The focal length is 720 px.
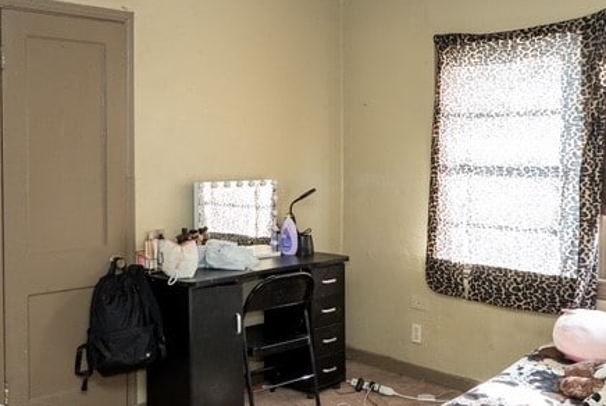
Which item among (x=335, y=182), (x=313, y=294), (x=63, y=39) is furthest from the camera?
(x=335, y=182)

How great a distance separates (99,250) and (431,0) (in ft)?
7.97

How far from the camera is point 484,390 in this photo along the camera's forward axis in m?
2.97

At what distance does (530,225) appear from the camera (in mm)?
3850

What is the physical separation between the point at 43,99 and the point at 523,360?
257 centimetres

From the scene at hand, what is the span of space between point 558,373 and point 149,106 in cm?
240

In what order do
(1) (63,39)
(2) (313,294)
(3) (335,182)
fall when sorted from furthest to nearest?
(3) (335,182), (2) (313,294), (1) (63,39)

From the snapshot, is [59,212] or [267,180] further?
[267,180]

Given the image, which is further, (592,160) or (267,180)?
(267,180)

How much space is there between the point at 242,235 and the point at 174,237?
43cm

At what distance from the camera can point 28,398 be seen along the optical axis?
3406mm

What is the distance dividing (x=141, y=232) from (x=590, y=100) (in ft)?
7.92

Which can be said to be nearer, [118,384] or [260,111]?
[118,384]

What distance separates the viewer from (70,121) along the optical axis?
3488mm

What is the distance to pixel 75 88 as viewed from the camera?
3494 mm

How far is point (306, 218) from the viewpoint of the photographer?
4.70 m

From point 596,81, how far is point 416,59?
1.18m

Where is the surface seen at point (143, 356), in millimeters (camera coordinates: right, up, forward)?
(-752, -724, 3424)

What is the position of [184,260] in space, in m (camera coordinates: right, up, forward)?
(-0.59, -0.28, 3.56)

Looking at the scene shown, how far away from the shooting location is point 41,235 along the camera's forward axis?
342 cm

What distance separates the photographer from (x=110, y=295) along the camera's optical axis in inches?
136

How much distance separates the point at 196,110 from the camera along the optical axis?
405cm

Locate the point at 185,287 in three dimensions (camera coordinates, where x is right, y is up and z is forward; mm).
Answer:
(-563, -402, 3457)
